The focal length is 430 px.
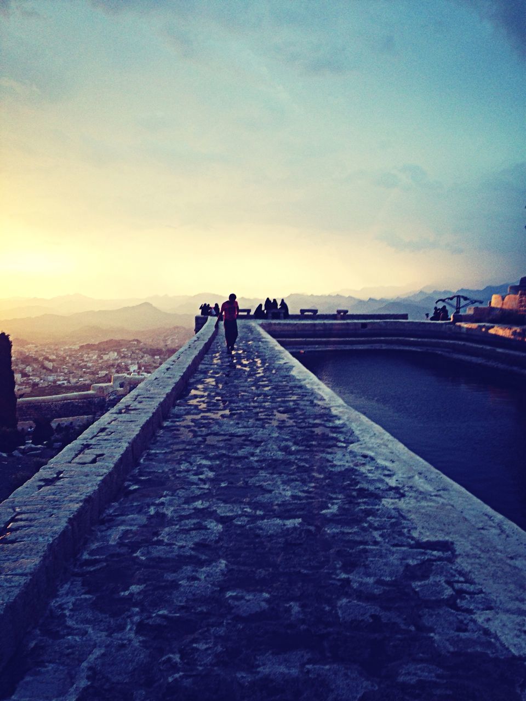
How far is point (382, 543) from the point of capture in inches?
115

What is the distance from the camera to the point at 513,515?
4.86 metres

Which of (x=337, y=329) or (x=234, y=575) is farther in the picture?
(x=337, y=329)

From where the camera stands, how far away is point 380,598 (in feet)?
7.82

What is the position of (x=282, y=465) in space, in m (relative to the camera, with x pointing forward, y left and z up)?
(4.30, -0.19, -1.15)

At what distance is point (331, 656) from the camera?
2.01m

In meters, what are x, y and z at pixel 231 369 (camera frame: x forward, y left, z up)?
(10.02, 0.73, -0.45)

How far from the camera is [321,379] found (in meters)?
13.3

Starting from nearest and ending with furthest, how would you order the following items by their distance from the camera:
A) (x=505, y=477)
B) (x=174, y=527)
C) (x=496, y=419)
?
(x=174, y=527)
(x=505, y=477)
(x=496, y=419)

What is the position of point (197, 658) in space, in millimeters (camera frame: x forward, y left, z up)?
(2004, 306, -1438)

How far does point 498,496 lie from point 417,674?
13.3ft

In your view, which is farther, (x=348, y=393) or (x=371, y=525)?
(x=348, y=393)

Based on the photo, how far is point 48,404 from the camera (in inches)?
1372

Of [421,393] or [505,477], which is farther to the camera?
[421,393]

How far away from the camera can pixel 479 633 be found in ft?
7.00

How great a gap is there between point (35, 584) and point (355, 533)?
6.60 feet

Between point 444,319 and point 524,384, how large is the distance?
1246 cm

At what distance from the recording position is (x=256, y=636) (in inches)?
84.2

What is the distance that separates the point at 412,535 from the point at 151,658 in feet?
6.12

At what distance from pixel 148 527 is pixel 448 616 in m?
2.02

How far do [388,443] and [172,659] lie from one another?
346cm

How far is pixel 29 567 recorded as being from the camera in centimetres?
233

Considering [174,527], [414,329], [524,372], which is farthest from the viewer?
[414,329]
